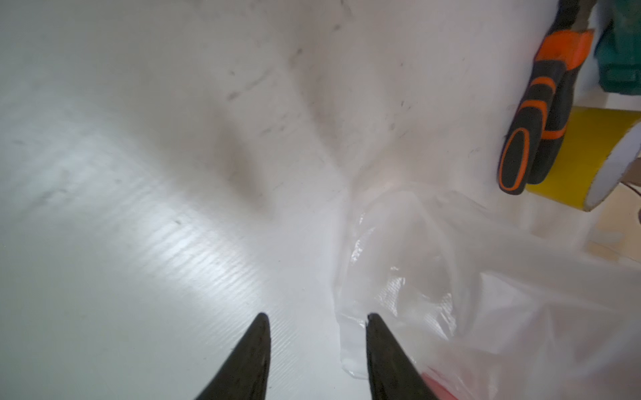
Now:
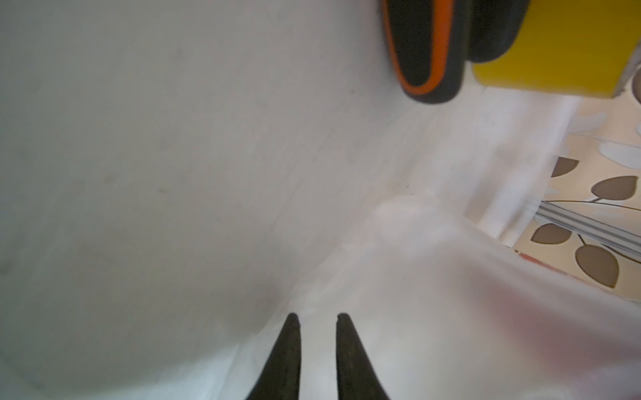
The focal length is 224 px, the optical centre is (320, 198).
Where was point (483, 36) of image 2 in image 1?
[532, 175]
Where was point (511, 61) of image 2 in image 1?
[543, 185]
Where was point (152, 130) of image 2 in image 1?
[448, 182]
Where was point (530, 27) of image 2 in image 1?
[551, 176]
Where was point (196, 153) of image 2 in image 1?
[450, 190]
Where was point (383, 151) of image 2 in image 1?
[485, 206]
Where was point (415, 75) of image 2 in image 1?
[508, 184]
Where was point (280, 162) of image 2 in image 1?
[461, 198]
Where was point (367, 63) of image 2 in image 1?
[491, 175]
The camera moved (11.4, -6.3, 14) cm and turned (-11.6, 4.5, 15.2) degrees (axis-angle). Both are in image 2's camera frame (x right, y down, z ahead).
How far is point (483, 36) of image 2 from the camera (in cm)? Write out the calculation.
Match in image 1: (532, 175)
Lens distortion: small, but non-square pixels can throw off triangulation
Estimated depth ≈ 8.1 cm
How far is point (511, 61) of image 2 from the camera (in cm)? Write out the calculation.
Match in image 1: (543, 185)
Lens distortion: small, but non-square pixels can throw off triangulation
Estimated depth ≈ 9.3 cm
